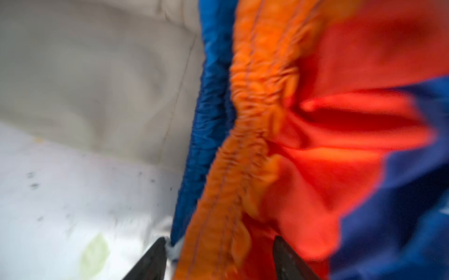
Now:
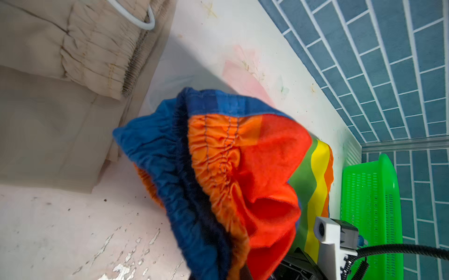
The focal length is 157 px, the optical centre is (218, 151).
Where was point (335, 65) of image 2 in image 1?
out of view
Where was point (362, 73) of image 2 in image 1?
out of view
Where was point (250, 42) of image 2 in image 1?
out of view
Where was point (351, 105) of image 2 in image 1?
out of view
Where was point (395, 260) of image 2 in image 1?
out of view
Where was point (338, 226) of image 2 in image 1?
out of view
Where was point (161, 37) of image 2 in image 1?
out of view
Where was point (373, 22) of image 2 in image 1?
out of view
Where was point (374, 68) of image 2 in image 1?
out of view
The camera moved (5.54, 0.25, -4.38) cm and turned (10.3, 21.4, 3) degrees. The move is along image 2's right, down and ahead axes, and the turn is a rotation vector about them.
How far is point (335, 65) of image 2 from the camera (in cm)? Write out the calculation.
Match in image 1: out of view, so can't triangulate
Depth by eye ≈ 42.1 cm
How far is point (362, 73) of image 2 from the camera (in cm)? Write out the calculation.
Match in image 1: out of view, so can't triangulate
Depth by eye ≈ 42.8 cm
